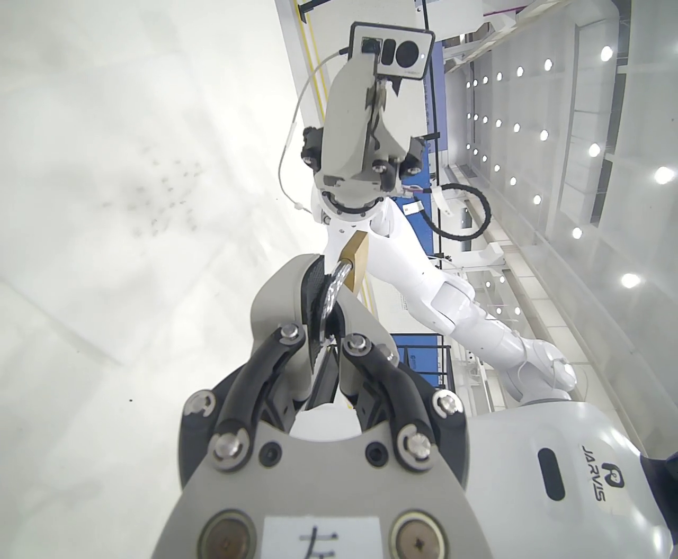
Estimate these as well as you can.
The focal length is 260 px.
The spot at [107, 393] vs the spot at [524, 234]: is the first one farther from the camera? Answer yes or no. -> no
The spot at [395, 453] vs the spot at [587, 59]: is the first one farther from the camera? Answer yes or no. -> no
The spot at [80, 120] vs the spot at [446, 20]: is the first one farther from the camera? Answer yes or no. -> no
